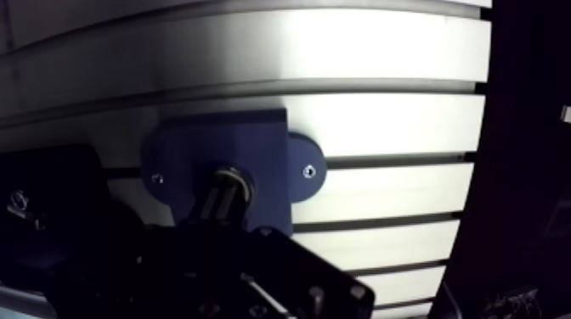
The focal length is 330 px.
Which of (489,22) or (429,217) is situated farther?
(429,217)

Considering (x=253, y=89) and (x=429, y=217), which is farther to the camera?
(x=429, y=217)

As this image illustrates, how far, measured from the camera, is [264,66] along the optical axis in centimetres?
17.8

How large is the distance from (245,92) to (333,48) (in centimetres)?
5.8

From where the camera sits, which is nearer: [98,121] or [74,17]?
[74,17]

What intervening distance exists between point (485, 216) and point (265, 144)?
1.598m

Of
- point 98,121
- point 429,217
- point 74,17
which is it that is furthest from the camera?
point 429,217

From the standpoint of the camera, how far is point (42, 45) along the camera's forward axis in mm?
170

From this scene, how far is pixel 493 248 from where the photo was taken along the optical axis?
4.831 feet

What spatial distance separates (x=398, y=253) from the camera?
24.1 centimetres

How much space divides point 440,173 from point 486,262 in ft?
5.753

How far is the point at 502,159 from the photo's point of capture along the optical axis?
123.7cm

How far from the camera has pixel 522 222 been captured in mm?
1413

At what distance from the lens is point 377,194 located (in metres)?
0.216

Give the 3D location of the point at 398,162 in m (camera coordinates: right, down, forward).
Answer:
(0.078, -0.004, 0.209)

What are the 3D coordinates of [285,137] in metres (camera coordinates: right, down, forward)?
(0.002, -0.016, 0.171)

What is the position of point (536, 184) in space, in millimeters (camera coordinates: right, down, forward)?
(1324, 84, 1313)

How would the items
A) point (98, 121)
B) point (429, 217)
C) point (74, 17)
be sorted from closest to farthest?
point (74, 17) < point (98, 121) < point (429, 217)

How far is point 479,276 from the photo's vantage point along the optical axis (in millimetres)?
1562

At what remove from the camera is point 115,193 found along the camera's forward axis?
0.714 feet

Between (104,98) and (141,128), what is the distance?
0.107 ft

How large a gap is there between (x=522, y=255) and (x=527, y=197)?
45.6cm

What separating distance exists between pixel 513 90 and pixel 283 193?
4.513ft
